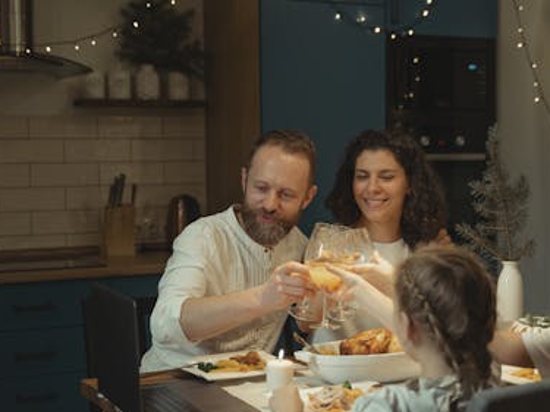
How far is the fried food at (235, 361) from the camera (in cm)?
258.2
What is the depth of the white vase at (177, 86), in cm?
459.6
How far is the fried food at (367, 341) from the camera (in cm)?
245.9
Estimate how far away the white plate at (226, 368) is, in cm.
250.2
